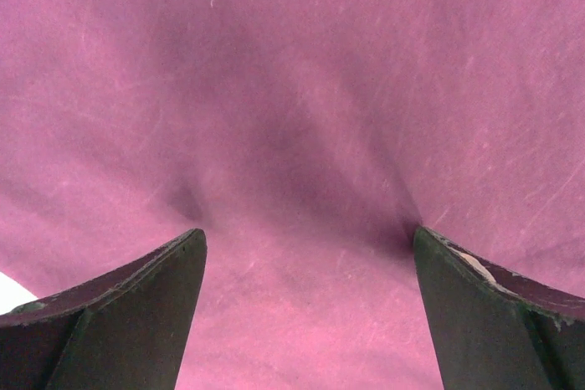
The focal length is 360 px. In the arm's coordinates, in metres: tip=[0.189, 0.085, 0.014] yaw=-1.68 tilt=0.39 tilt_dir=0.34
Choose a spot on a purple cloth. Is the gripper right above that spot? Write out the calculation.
Purple cloth: at (290, 118)
Going straight down, the gripper lands at: (310, 227)
Offset right in the picture ≈ -0.006 m
Offset up in the picture ≈ 0.049 m
Picture right, in the arm's axes = (cos(yaw), sin(yaw)) = (cos(-1.68), sin(-1.68)) = (-0.109, -0.994)
Picture up, in the arm's axes = (-sin(yaw), cos(yaw)) = (0.994, -0.109)
Move = offset right × picture right + offset up × picture up = -0.006 × (-0.109, -0.994) + 0.049 × (0.994, -0.109) = (0.049, 0.001) m
Target = tip + move = (0.189, 0.085) + (0.049, 0.001) = (0.238, 0.086) m
Distance to move = √(0.049² + 0.001²) = 0.049 m
Lined up (within 0.02 m)? 0.049 ≥ 0.02, so no
